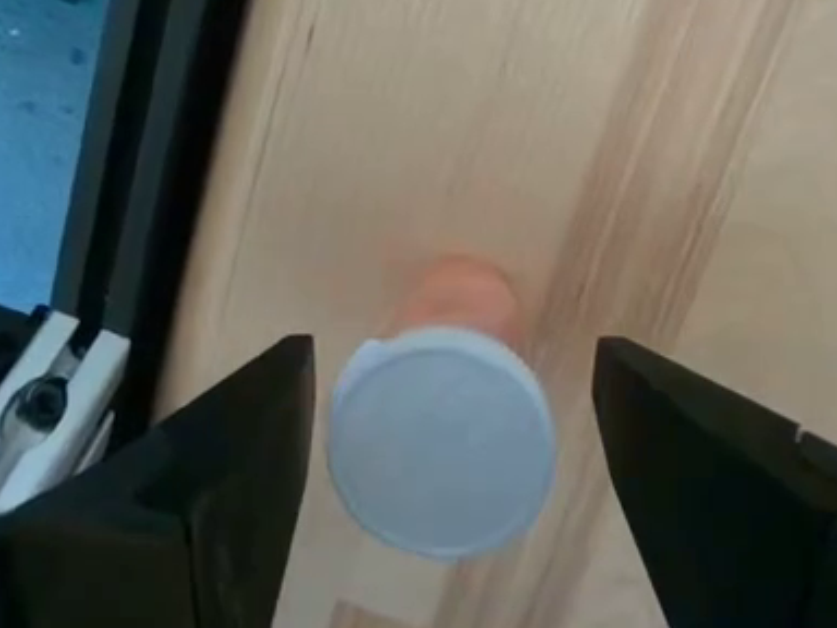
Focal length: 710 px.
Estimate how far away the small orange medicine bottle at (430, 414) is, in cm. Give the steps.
Real span ≈ 2.5 cm
Endpoints: (327, 444), (539, 384)
Span in pixels = √((539 - 327)² + (444 - 384)²) = 220 px
Distance from the camera = focal length · real span / span in pixels = 710 · 2.5 / 220 = 8.1 cm
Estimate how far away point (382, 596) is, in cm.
15.3
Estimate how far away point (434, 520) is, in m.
0.079
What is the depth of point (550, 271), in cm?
13.6
